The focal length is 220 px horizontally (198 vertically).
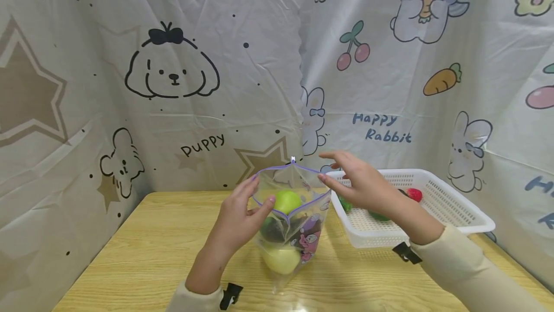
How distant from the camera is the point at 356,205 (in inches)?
13.59

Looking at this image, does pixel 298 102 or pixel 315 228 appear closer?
pixel 315 228

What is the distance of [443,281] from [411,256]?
0.045 meters

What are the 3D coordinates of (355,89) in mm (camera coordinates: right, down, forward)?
(225, -228, 659)

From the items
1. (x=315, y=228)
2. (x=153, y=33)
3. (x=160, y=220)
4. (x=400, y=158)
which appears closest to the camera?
(x=315, y=228)

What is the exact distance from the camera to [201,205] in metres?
0.666

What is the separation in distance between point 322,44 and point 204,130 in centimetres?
41.9

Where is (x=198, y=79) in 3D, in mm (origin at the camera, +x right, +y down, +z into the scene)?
(-220, -224, 569)

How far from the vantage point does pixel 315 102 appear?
2.108 ft

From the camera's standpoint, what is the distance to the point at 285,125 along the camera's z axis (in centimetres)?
64.7

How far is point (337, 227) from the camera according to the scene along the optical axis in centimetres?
60.7

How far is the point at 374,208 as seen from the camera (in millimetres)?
326

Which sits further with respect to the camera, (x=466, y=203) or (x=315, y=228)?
(x=466, y=203)

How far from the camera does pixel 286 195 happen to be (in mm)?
509

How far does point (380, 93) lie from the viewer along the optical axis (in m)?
0.675

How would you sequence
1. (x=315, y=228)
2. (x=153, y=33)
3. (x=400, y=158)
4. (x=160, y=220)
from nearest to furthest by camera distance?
(x=315, y=228), (x=153, y=33), (x=160, y=220), (x=400, y=158)

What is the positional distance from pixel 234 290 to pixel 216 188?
0.444 m

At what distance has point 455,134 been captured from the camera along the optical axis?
0.617m

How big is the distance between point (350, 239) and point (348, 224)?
0.095 metres

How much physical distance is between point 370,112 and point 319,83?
0.212 metres

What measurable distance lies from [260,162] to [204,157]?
248 mm

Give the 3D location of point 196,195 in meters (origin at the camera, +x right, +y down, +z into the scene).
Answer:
(-0.287, 0.146, 0.724)
